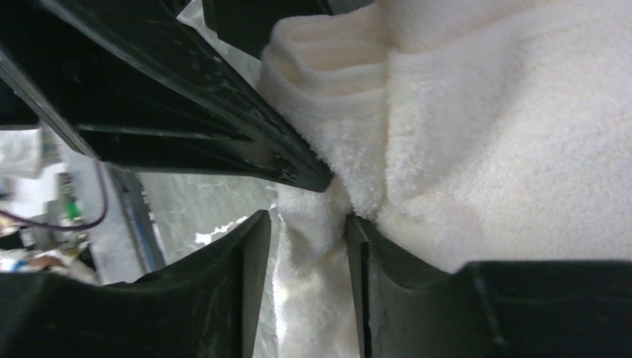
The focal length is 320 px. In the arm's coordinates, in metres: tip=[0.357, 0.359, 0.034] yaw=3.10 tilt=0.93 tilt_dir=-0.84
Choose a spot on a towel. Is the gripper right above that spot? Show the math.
Towel: at (454, 100)
Going straight down, the gripper lands at: (309, 218)
Error right in the image ≈ 0.064 m
Error up in the image ≈ 0.054 m
Image right, in the arm's axes = (cos(yaw), sin(yaw)) = (cos(3.10), sin(3.10)) = (-0.999, 0.042)
Image up, in the arm's axes = (-sin(yaw), cos(yaw)) = (-0.042, -0.999)
Move = error right × image right + error up × image up = 0.064 × (-0.999, 0.042) + 0.054 × (-0.042, -0.999) = (-0.066, -0.051) m
Goal = tip + move = (0.357, 0.359) + (-0.066, -0.051) = (0.291, 0.308) m
Distance to move = √((-0.066)² + (-0.051)²) = 0.083 m
Lined up (within 0.02 m)? 0.083 ≥ 0.02, so no
